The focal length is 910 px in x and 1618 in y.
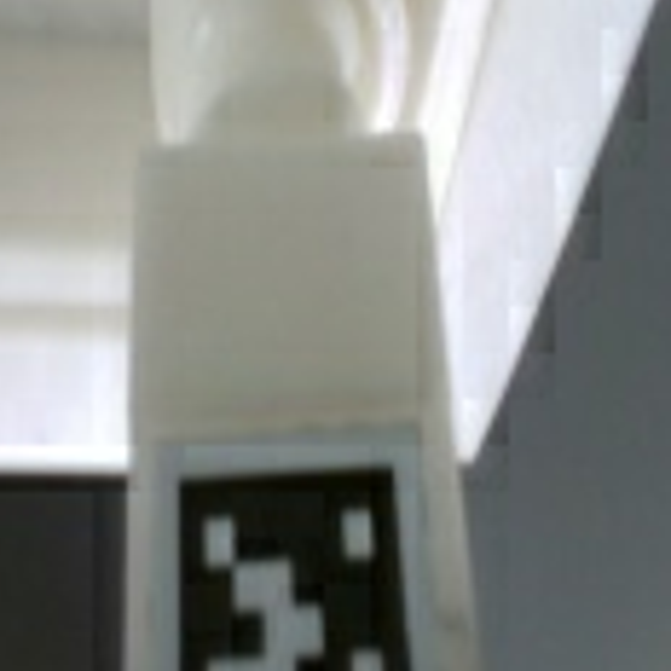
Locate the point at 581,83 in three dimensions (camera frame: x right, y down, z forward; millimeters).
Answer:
(33, -19, 128)

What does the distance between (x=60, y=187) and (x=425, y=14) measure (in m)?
0.054

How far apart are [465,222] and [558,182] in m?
0.013

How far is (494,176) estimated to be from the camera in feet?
0.439

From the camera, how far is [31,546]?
0.206 meters

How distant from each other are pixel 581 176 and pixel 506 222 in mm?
11

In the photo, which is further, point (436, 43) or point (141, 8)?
point (141, 8)

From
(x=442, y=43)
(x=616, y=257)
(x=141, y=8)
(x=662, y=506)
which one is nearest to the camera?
(x=442, y=43)

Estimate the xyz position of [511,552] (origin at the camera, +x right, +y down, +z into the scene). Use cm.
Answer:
(4.5, 3.1, 24.0)

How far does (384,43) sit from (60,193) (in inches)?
1.99

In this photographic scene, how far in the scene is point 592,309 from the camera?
0.654 ft

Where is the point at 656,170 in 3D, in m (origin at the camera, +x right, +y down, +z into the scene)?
(0.061, -0.018, 0.182)

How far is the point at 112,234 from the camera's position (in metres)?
0.130

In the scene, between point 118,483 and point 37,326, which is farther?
point 118,483

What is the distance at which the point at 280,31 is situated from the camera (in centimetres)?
9.0

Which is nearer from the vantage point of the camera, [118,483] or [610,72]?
[610,72]

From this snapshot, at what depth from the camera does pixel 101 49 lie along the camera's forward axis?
5.62 inches

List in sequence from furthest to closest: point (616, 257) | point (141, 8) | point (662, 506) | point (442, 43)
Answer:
point (662, 506) > point (616, 257) > point (141, 8) > point (442, 43)

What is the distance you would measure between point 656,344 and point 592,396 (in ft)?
0.048

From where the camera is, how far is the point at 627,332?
0.205m

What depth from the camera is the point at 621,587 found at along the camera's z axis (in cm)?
25.7

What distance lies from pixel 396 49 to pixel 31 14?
0.060m

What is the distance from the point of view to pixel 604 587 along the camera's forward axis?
25.6cm
